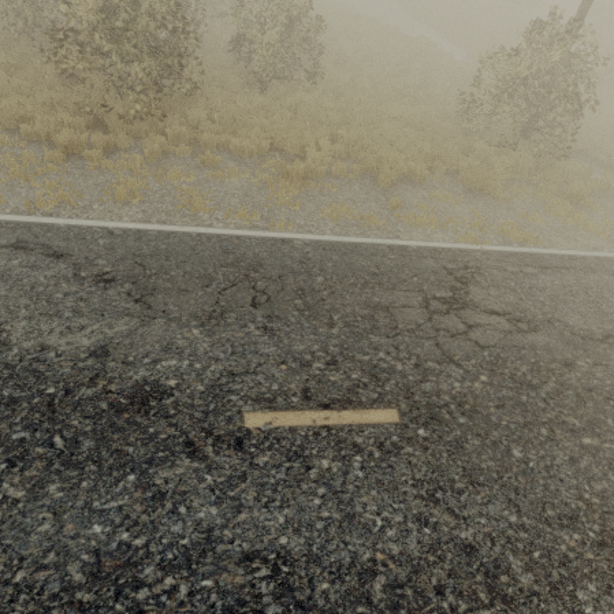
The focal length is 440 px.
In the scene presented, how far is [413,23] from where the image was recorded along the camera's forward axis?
2646 cm

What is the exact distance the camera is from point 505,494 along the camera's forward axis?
465cm

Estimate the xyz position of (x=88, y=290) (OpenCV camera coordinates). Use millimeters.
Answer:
(-2854, -240, 5905)

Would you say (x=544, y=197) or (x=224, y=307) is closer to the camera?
(x=224, y=307)

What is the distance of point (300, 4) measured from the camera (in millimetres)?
11914

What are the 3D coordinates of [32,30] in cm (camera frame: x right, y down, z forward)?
(-776, -787, 1238)

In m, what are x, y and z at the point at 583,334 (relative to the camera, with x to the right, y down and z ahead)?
(4.34, 0.41, 6.67)

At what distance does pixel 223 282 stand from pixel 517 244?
609cm

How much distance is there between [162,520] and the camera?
407 cm

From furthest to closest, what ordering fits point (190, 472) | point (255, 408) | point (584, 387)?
point (584, 387) → point (255, 408) → point (190, 472)

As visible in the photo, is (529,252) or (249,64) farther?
(249,64)

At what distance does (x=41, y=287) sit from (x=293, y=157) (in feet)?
20.5

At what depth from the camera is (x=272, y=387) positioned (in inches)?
204

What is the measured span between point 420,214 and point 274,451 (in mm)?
6056

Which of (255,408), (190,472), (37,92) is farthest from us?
(37,92)

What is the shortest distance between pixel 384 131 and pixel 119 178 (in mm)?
6815

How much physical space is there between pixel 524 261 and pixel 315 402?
5.35 m

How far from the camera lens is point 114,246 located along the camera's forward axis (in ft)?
21.8

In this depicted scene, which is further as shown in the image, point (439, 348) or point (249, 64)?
point (249, 64)

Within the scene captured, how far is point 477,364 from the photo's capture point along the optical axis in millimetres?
5901

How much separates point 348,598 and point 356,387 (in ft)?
6.99

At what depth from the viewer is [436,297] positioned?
22.4 feet

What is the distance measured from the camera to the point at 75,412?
465 cm
